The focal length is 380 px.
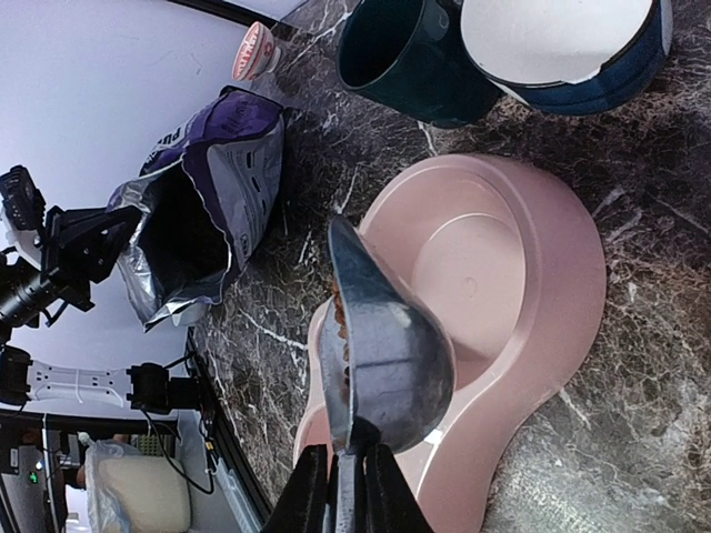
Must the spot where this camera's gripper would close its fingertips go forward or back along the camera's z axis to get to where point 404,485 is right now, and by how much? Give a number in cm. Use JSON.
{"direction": "back", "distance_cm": 2.5}

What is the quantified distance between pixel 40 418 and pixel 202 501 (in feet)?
1.511

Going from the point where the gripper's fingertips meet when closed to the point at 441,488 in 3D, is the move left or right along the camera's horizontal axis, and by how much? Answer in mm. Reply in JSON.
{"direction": "right", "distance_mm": 51}

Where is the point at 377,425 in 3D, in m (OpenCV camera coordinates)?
(0.008, 0.040, 0.090)

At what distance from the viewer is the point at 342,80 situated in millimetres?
227

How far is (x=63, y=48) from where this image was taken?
532mm

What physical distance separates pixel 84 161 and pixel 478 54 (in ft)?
2.503

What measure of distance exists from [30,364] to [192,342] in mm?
377

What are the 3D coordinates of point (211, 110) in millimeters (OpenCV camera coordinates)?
(-161, -189, 415)

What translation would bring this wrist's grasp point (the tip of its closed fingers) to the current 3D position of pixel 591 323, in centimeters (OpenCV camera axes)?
(11.8, -2.5, 6.2)

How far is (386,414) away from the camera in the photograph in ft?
0.298

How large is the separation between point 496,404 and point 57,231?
1.228ft

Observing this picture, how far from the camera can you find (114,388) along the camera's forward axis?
1.809 ft

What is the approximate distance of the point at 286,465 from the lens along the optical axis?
1.287 ft

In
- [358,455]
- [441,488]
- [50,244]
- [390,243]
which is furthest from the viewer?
[50,244]

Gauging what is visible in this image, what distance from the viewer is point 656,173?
0.139m

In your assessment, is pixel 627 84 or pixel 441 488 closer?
pixel 627 84

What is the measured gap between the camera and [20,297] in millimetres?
284

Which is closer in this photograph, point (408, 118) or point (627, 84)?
point (627, 84)

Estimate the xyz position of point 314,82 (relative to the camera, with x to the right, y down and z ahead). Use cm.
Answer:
(-3.9, -24.2, 46.0)

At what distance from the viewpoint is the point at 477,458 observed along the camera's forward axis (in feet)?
0.589

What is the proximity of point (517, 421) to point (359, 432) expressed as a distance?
134mm

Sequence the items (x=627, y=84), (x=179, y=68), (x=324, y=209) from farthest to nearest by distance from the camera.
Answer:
1. (x=179, y=68)
2. (x=324, y=209)
3. (x=627, y=84)

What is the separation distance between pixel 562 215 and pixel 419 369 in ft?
0.376

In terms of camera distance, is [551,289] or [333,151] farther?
[333,151]

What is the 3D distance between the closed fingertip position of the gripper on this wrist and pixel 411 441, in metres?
0.019

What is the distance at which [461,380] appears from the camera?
19.5cm
